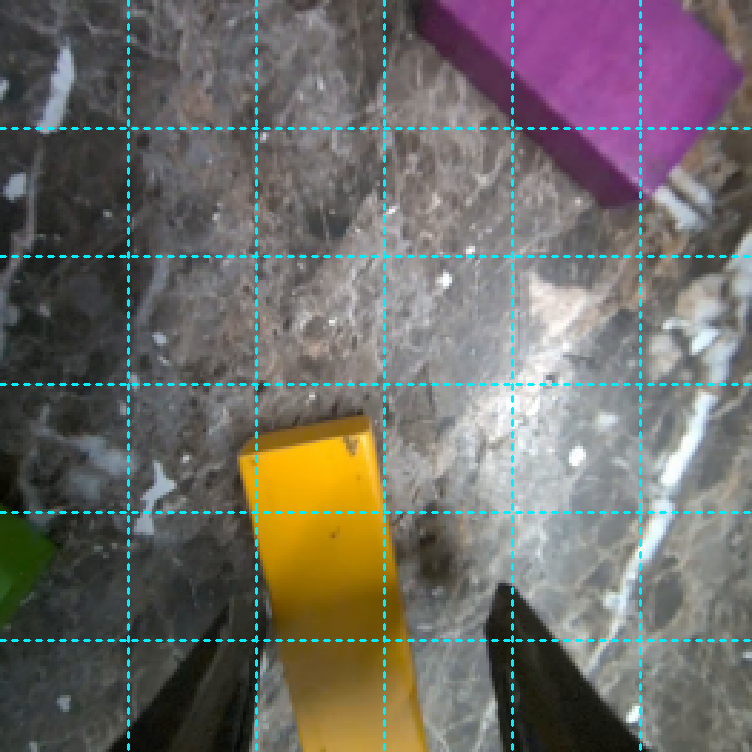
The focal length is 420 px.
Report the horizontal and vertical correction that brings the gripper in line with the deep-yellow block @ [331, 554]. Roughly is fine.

Left: 1 centimeter, up: 1 centimeter.

